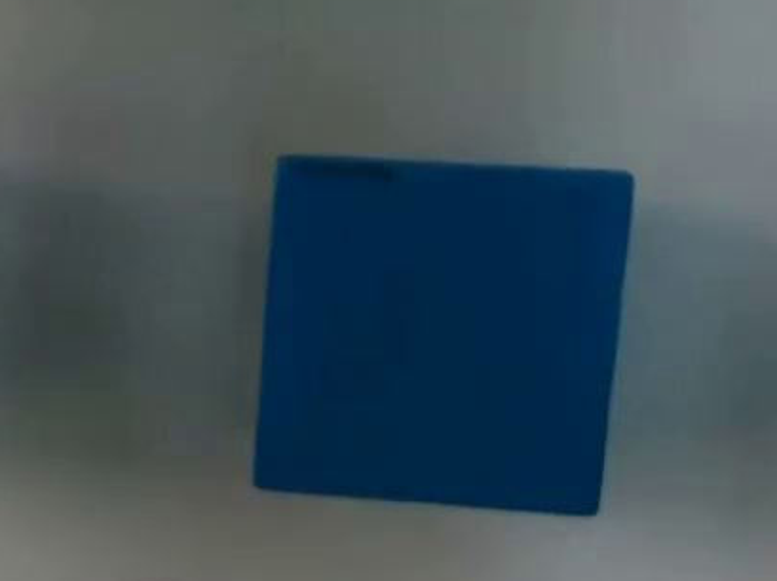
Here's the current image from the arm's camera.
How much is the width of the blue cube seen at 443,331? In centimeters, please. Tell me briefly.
Around 4.9 centimeters across.

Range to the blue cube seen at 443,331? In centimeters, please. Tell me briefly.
I'd say 16.4 centimeters.

